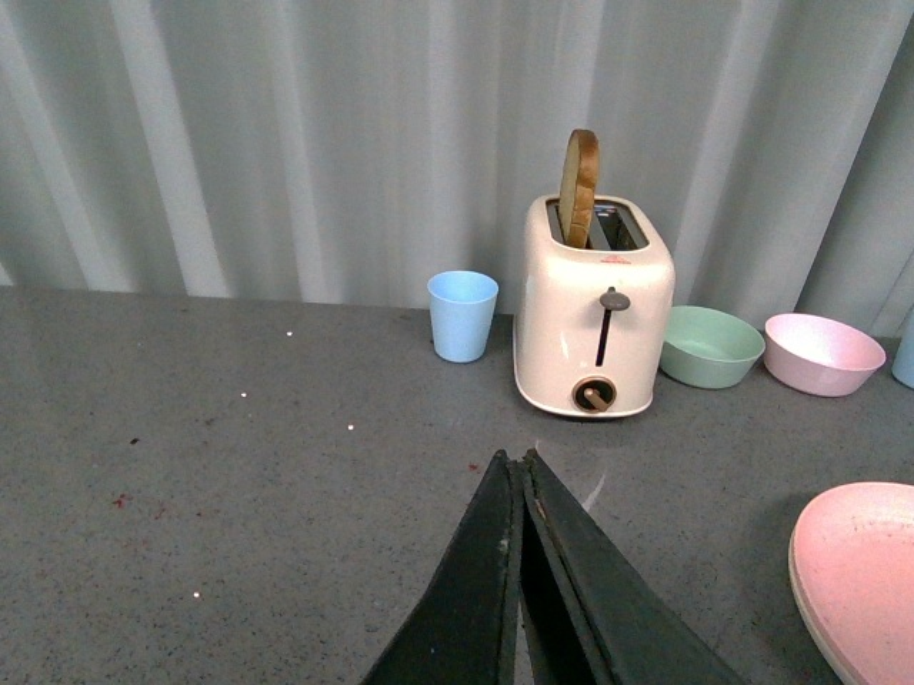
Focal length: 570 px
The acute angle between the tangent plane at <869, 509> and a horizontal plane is 54 deg.
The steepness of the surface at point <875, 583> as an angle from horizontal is 6 deg.
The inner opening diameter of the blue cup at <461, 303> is 72 millimetres.
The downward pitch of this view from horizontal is 31 deg.
